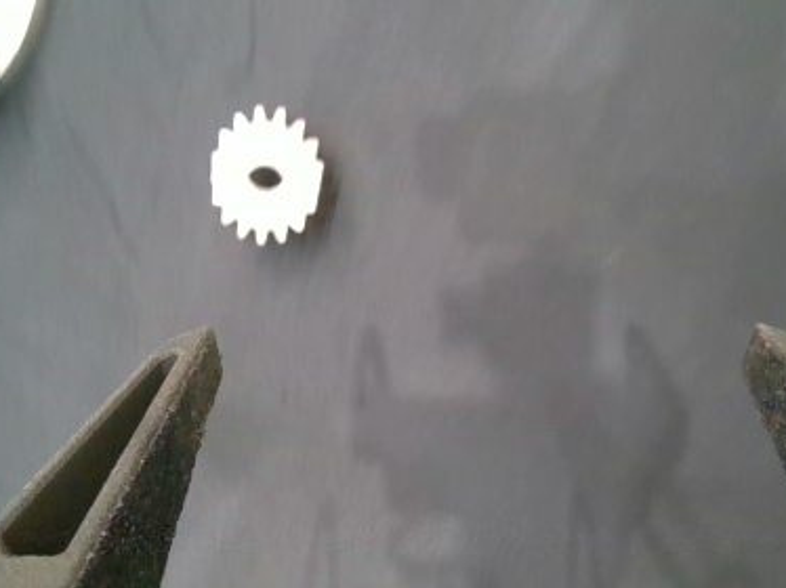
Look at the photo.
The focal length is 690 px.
[request] Any idea how wide the smaller gear is?
[reply] 0.043m.
[request] I'd like the distance from the camera to the smaller gear.
[reply] 0.257m.
